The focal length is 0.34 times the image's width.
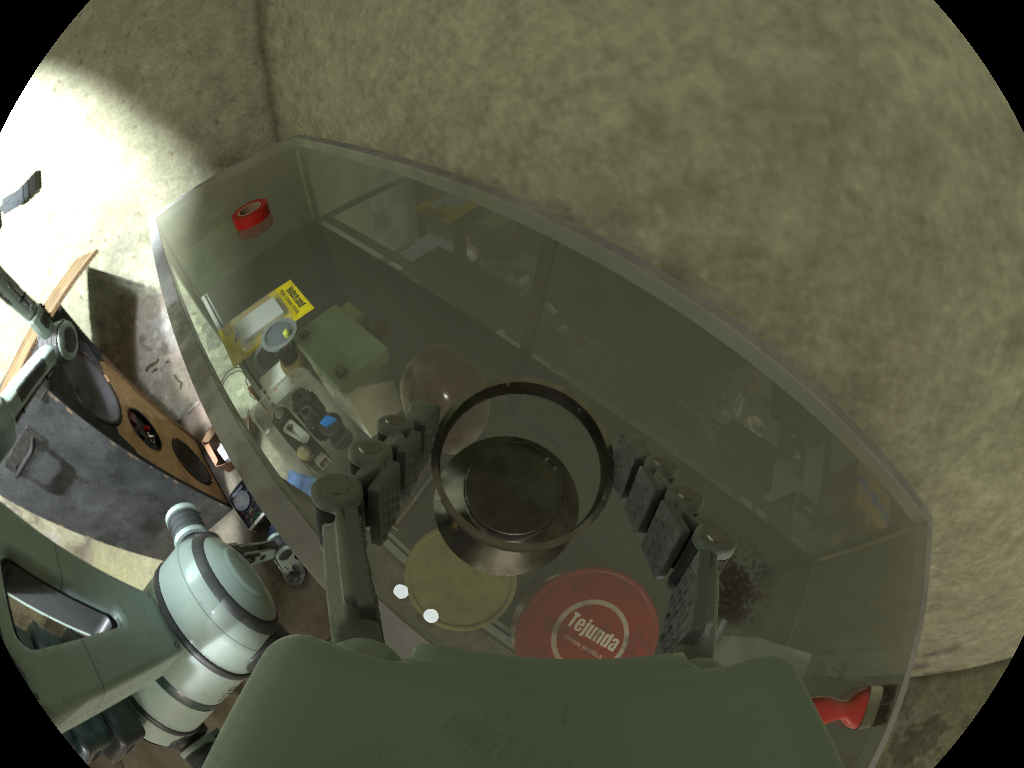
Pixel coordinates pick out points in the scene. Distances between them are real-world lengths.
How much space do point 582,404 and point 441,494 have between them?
0.269 ft

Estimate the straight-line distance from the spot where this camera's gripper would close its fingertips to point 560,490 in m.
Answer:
0.049

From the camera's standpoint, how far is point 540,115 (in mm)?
378

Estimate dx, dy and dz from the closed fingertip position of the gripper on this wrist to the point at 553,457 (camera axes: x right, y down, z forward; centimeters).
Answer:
(2.2, 2.0, 8.6)

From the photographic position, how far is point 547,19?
0.845 feet

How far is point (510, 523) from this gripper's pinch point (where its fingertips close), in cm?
4.8

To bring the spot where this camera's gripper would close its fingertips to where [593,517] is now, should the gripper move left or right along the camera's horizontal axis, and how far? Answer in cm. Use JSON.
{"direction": "right", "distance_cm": 2.9}

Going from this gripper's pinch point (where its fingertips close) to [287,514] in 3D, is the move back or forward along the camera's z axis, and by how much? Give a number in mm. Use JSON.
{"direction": "forward", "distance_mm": 45}

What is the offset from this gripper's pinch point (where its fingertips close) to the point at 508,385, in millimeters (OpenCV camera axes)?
(-9, -30, 30)

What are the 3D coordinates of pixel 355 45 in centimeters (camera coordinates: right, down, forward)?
(-32.2, -69.7, 40.6)

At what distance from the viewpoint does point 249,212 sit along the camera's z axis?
0.381m

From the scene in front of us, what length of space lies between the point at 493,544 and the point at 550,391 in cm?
8.3

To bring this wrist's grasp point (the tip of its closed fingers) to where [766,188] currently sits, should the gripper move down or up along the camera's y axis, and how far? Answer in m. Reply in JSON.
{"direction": "up", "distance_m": 0.253}

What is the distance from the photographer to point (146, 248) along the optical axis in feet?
1.980

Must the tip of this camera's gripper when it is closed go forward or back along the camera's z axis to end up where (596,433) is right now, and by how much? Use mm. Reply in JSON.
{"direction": "forward", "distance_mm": 23}

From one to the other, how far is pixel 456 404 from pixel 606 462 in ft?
0.256

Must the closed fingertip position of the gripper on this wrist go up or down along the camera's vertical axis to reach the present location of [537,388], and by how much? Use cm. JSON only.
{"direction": "up", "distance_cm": 2.8}

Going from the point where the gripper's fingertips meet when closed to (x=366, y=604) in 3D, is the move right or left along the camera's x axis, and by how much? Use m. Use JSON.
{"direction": "left", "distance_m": 0.034}

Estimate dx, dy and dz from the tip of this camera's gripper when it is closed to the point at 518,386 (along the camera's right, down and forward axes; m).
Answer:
(-0.004, -0.029, 0.032)

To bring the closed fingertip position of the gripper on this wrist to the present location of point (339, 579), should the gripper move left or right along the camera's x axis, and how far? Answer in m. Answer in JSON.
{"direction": "left", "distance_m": 0.044}
